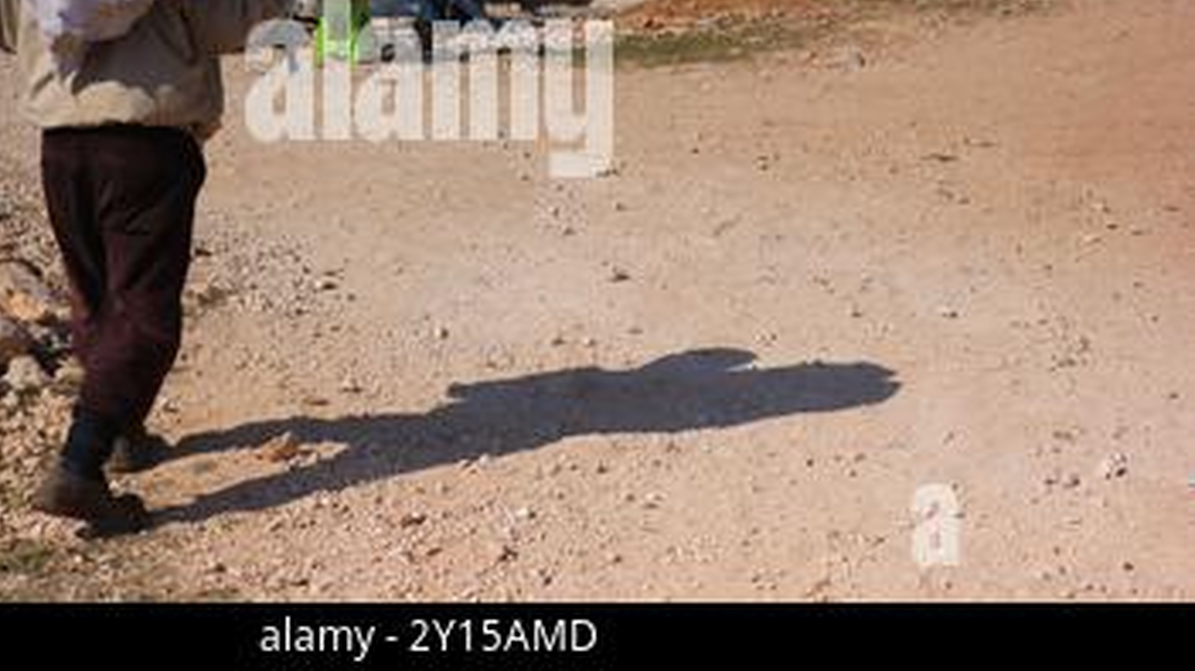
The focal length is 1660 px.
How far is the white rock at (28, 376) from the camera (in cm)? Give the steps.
Endpoints: (0, 379), (51, 379)
True size ~ 14.1 cm
Size in pixels = 51 - 0 = 51 px
Depth = focal length * true size / size in pixels = 1660 * 14.1 / 51 = 458.9 cm
